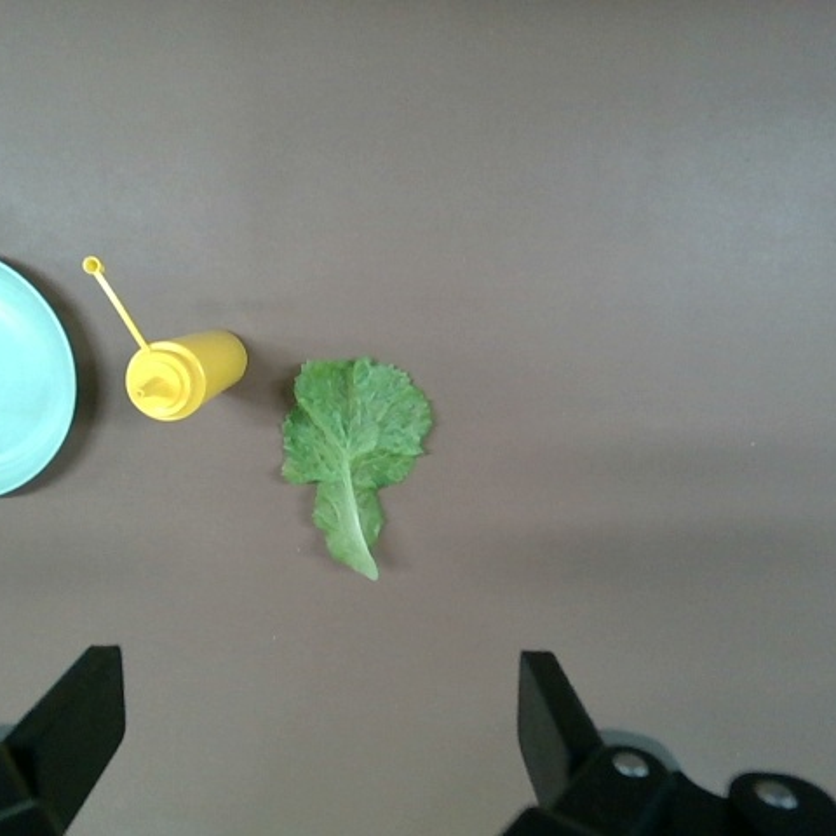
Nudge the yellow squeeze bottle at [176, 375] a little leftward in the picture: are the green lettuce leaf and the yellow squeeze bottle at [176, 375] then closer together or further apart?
further apart
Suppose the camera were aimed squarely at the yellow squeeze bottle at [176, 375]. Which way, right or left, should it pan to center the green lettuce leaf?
right
